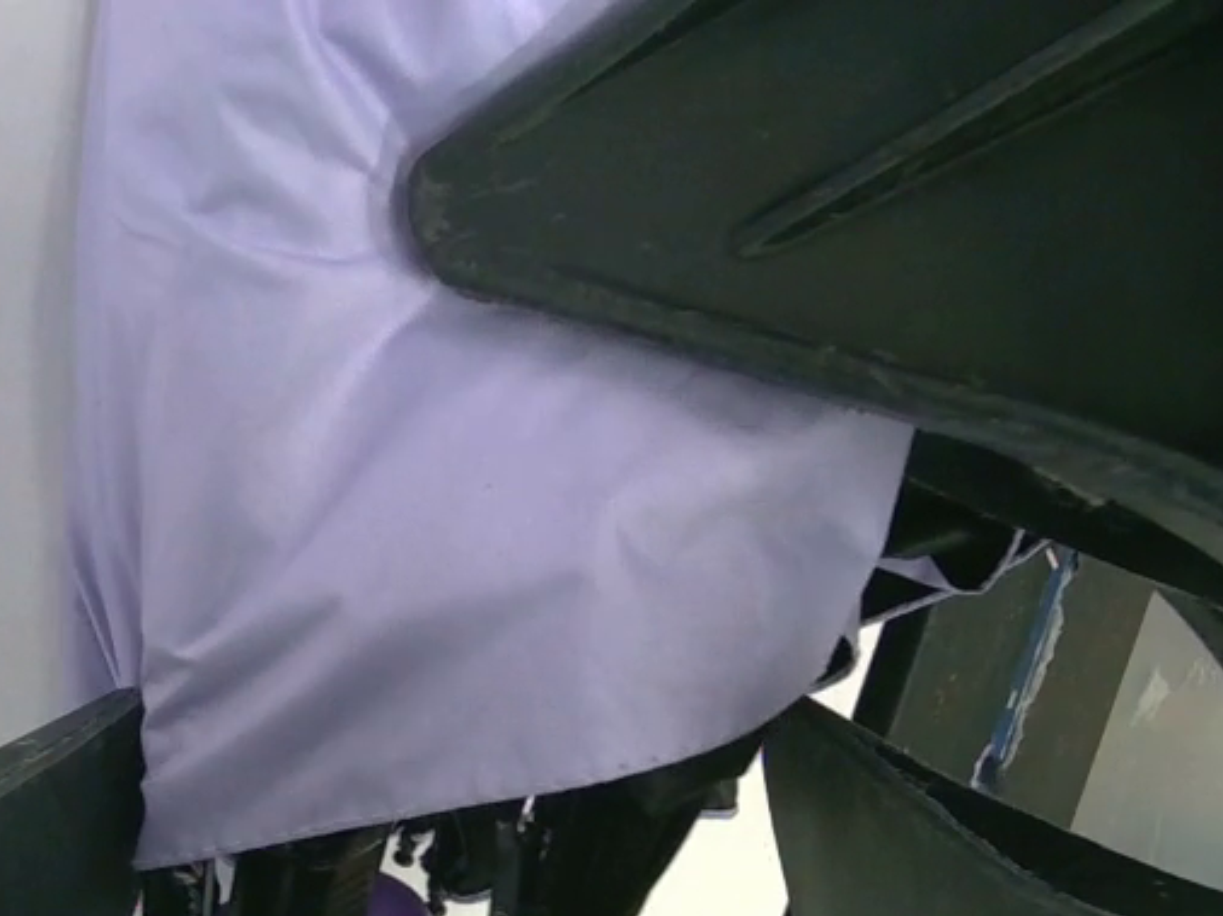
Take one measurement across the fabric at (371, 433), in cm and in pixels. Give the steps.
Actual size ≈ 9.2 cm
Endpoints: (80, 433), (907, 433)
Size in the image = 907 - 80 = 827 px
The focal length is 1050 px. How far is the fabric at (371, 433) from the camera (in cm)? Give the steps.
Depth = focal length × actual size / size in the image = 1050 × 9.2 / 827 = 11.7 cm
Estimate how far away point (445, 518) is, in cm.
10.9
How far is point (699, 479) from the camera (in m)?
0.11
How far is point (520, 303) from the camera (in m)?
0.10
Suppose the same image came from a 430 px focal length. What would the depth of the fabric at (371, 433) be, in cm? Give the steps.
Depth = focal length × actual size / size in the image = 430 × 9.2 / 827 = 4.8 cm
